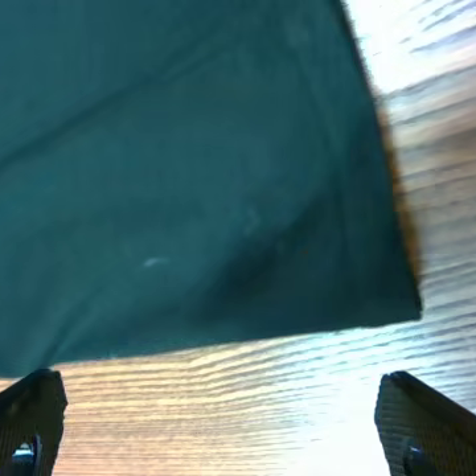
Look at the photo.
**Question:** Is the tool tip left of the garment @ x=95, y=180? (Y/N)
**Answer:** N

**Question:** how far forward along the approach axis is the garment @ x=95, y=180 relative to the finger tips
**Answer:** The along-axis distance from the fingertips to the garment @ x=95, y=180 works out to 10.7 cm.

